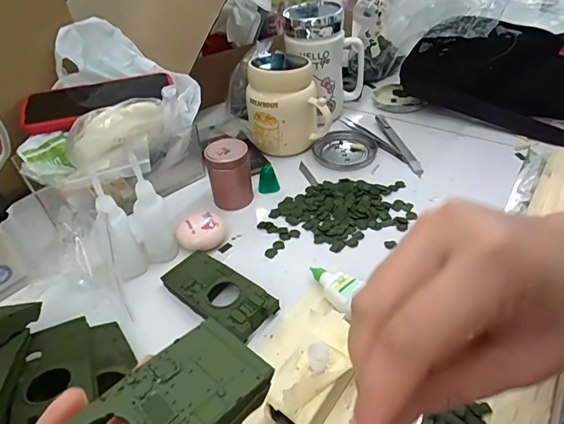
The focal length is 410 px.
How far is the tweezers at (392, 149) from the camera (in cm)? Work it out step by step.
Opposite edges: (342, 117), (422, 173)
True size across the line of sight ≈ 12.6 cm
Size in pixels = √((422 − 342)² + (173 − 117)²) = 98 px
Depth = focal length × true size ÷ size in pixels = 410 × 12.6 ÷ 98 = 52.7 cm
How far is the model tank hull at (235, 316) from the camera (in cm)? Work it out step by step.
Opposite edges: (173, 267), (262, 323)
True size across the line of sight ≈ 9.0 cm
Size in pixels = √((262 − 173)² + (323 − 267)²) = 105 px
Depth = focal length × true size ÷ size in pixels = 410 × 9.0 ÷ 105 = 35.1 cm
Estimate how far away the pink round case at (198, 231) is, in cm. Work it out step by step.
Opposite edges: (175, 231), (227, 231)
True size across the line of sight ≈ 5.1 cm
Size in pixels = 227 − 175 = 52 px
Depth = focal length × true size ÷ size in pixels = 410 × 5.1 ÷ 52 = 40.2 cm
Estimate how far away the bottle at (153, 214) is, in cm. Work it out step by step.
Opposite edges: (131, 152), (166, 261)
True size across the line of sight ≈ 10.4 cm
Size in pixels = √((166 − 131)² + (261 − 152)²) = 114 px
Depth = focal length × true size ÷ size in pixels = 410 × 10.4 ÷ 114 = 37.4 cm
